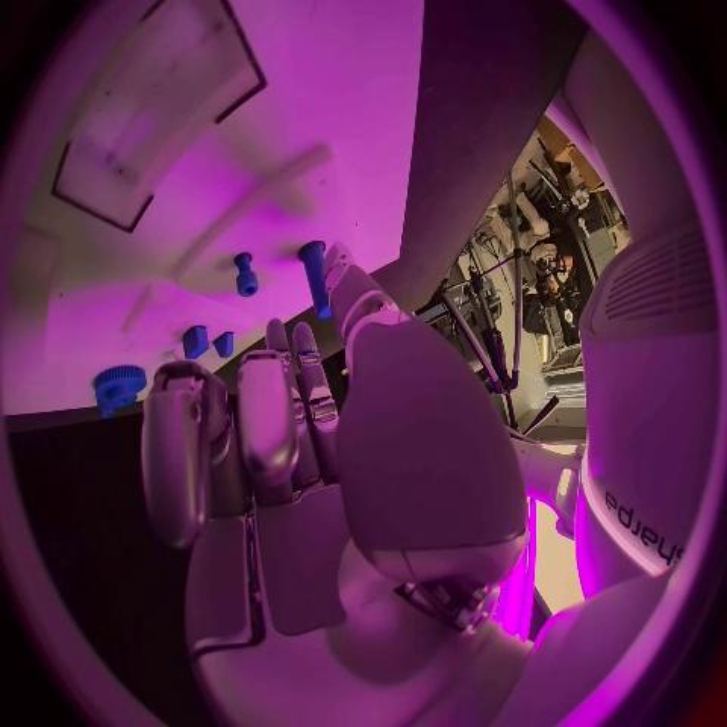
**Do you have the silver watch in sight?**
Nope.

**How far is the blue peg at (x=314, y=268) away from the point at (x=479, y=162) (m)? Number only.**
0.162

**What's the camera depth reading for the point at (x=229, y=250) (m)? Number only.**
0.099

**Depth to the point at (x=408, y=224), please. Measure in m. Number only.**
0.181

